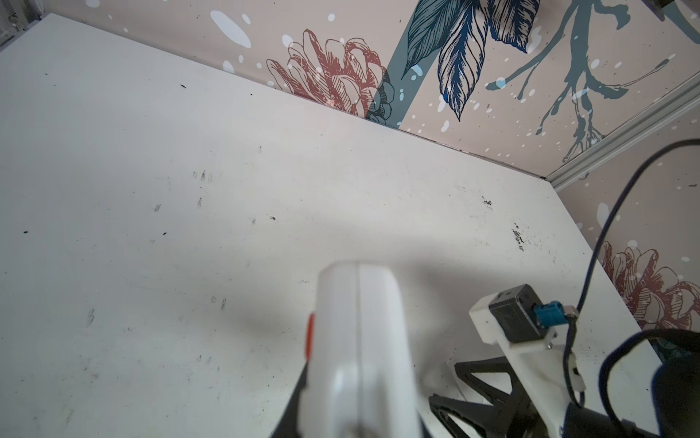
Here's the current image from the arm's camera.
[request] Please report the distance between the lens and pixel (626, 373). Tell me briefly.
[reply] Approximately 0.437m.
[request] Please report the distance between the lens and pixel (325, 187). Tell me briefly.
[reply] Approximately 0.377m.
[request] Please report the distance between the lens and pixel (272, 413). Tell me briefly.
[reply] Approximately 0.219m.
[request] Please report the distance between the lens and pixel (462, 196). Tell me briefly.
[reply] Approximately 0.515m.
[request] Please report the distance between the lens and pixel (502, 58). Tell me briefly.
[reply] Approximately 0.490m.
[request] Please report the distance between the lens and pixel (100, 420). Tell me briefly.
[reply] Approximately 0.179m.
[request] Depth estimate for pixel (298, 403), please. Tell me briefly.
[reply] It's 0.065m away.
